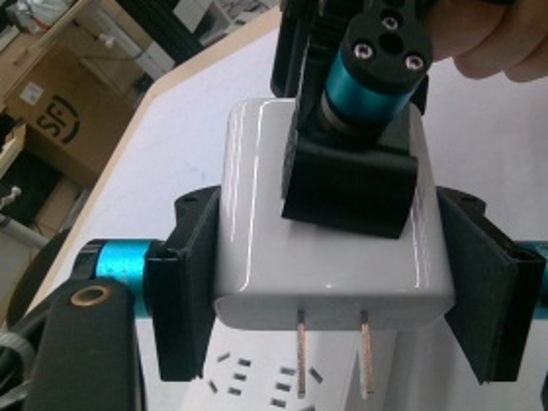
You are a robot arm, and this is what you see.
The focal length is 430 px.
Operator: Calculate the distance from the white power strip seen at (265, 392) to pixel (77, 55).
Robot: 2.65 m
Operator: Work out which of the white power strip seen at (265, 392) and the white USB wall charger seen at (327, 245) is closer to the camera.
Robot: the white USB wall charger
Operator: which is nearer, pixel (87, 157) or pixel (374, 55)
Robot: pixel (374, 55)
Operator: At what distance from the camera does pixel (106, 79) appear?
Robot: 2.53 m
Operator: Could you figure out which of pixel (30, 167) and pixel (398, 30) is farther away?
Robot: pixel (30, 167)
